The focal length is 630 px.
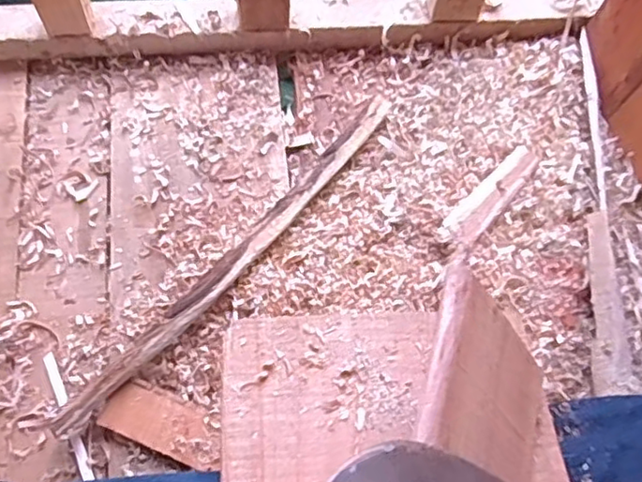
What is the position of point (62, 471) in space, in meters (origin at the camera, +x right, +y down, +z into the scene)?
(-0.215, 0.191, 0.507)

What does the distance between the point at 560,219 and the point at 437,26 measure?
24.1 cm

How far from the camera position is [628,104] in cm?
62.4

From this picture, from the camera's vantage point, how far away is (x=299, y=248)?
59.2 cm

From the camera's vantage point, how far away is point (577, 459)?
39.1cm

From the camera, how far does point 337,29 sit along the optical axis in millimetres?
663

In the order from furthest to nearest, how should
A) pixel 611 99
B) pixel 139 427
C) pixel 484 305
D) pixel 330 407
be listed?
pixel 611 99
pixel 139 427
pixel 330 407
pixel 484 305

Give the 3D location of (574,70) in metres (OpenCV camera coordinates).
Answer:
(0.268, -0.180, 0.682)

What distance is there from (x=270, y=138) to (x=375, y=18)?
0.174 meters

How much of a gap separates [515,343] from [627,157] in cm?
37.4

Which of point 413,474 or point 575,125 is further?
point 575,125

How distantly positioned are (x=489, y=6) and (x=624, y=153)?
207 mm

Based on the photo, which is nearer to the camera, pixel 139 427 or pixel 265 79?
pixel 139 427

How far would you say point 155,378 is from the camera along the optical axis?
0.536m

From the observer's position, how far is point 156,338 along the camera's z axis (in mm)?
529

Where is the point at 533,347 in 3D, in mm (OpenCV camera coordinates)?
(186, 93, 563)

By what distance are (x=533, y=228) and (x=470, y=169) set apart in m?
0.084

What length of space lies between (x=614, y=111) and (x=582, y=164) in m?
0.063

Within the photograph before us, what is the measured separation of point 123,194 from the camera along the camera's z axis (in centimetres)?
60.4

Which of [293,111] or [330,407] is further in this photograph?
[293,111]

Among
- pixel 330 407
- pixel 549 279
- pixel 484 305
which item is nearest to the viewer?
pixel 484 305

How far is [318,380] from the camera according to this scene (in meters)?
0.382

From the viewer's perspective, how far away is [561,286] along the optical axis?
58.7cm
